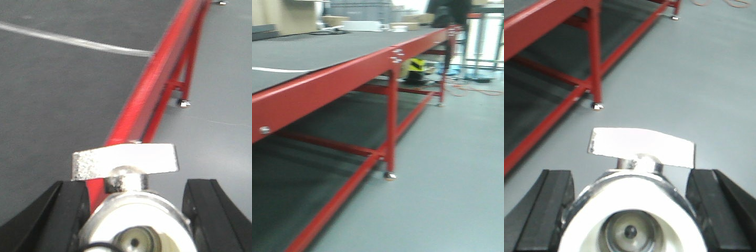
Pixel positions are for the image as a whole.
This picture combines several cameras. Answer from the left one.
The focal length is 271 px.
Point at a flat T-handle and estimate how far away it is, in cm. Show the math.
Pixel: (124, 162)
Endpoints: (72, 171), (178, 163)
Span in the image = √((178 − 72)² + (171 − 163)²) = 106 px
Physical span ≈ 5.1 cm
Distance = focal length × physical span / span in the image = 271 × 5.1 / 106 = 13.0 cm
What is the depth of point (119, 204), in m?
0.099
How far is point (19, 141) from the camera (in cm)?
50.9
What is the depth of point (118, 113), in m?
0.549
